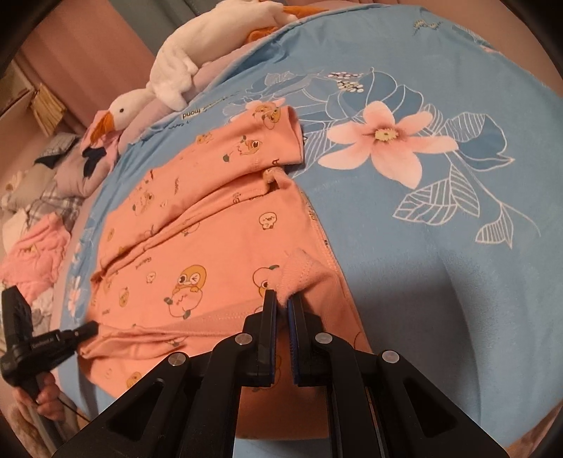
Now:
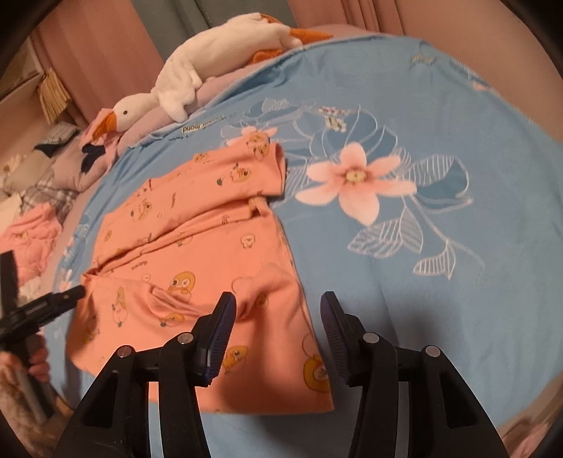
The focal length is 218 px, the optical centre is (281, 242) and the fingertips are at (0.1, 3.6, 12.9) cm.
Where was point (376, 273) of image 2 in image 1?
[434, 244]
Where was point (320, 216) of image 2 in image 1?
[353, 182]
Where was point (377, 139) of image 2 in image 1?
[400, 97]
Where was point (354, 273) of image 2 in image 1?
[408, 247]
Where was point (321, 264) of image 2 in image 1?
[364, 239]
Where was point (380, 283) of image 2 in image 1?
[440, 256]
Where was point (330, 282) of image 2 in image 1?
[379, 261]
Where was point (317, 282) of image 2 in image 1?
[362, 263]
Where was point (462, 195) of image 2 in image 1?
[502, 153]
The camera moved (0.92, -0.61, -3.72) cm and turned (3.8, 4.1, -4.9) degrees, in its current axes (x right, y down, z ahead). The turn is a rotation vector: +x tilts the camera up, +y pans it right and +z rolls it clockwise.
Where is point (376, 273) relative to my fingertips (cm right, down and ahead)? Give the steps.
In image 1: (434, 244)
Lens distortion: too large to triangulate
Estimated depth ≈ 13.9 cm
Right of the camera ≈ 6.6 cm
Down from the camera ≈ 2.1 cm
From the fingertips = (right, down, depth) − fingertips = (6.6, 2.1, 13.9) − (0.1, 3.6, 12.9) = (6.5, -1.5, 1.0) cm
Would the fingertips close on that exact spot? no
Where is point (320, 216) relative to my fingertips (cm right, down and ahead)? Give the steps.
In image 1: (353, 182)
Lens distortion: too large to triangulate
Estimated depth ≈ 18.3 cm
Right of the camera = (x − centre x) × depth ÷ focal length = (320 − 281) × 18.3 ÷ 218 = 3.3 cm
Down from the camera = (y − centre y) × depth ÷ focal length = (216 − 242) × 18.3 ÷ 218 = -2.2 cm
From the fingertips = (right, down, depth) − fingertips = (3.3, -2.2, 18.3) − (0.1, 3.6, 12.9) = (3.2, -5.8, 5.4) cm
Would the fingertips close on that exact spot? no
